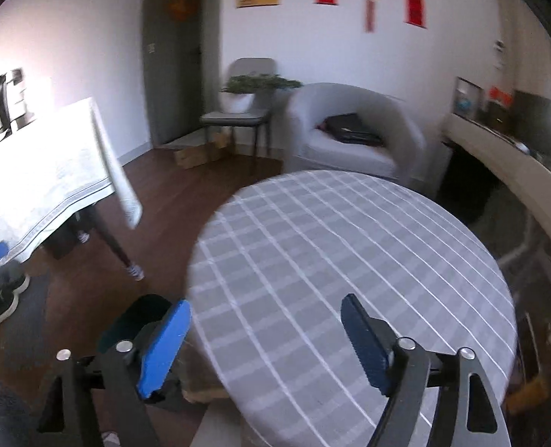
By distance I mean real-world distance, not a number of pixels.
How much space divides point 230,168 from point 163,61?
1.496 metres

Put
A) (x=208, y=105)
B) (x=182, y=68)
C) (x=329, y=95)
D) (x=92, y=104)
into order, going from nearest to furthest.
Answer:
(x=92, y=104) < (x=329, y=95) < (x=182, y=68) < (x=208, y=105)

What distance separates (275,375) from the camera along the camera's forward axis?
159 mm

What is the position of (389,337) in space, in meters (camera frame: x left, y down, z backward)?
(-0.042, 0.040, -0.069)

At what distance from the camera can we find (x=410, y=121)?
3.225 feet

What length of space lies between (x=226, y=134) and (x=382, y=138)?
46.64 inches

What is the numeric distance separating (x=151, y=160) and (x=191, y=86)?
1.124m

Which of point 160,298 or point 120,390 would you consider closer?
point 120,390

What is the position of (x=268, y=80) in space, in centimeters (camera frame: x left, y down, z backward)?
(3.4, -92.6, -130.0)

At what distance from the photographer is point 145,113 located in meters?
1.865

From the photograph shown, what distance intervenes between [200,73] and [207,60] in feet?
0.615

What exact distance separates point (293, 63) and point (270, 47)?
0.713 ft

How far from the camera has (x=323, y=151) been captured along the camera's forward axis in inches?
42.27

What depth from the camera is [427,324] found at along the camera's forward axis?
0.194 m

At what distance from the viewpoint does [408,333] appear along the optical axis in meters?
0.187

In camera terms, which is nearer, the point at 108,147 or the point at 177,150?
the point at 108,147

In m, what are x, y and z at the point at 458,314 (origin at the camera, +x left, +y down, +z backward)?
(-0.221, 0.104, -0.198)

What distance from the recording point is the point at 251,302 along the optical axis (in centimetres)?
21.6

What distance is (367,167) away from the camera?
3.466ft

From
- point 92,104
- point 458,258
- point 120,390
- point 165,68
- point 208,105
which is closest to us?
point 120,390

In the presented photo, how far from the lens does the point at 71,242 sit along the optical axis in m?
0.908

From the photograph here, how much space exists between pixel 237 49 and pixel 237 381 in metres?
1.912

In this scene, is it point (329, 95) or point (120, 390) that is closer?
point (120, 390)
